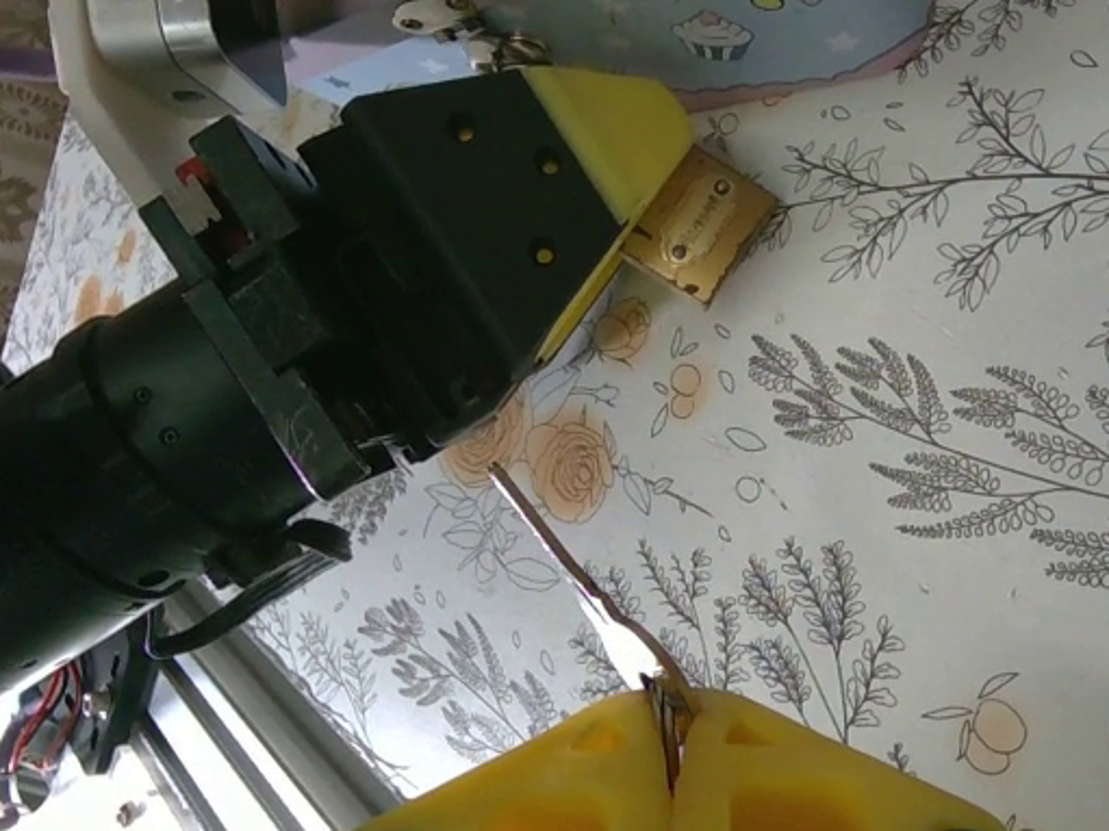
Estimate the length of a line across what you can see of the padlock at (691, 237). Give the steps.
Actual size ≈ 3.0 cm
Edges: (661, 279), (739, 171)
Apparent size = √((739 − 661)² + (279 − 171)²) = 133 px
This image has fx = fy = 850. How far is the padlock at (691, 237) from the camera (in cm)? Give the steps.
Depth = focal length × actual size ÷ apparent size = 850 × 3.0 ÷ 133 = 19.2 cm
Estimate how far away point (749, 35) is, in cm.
17.1
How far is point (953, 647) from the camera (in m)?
0.158
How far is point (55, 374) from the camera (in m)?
0.162
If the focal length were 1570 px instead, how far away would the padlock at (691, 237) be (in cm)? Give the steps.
Depth = focal length × actual size ÷ apparent size = 1570 × 3.0 ÷ 133 = 35.4 cm
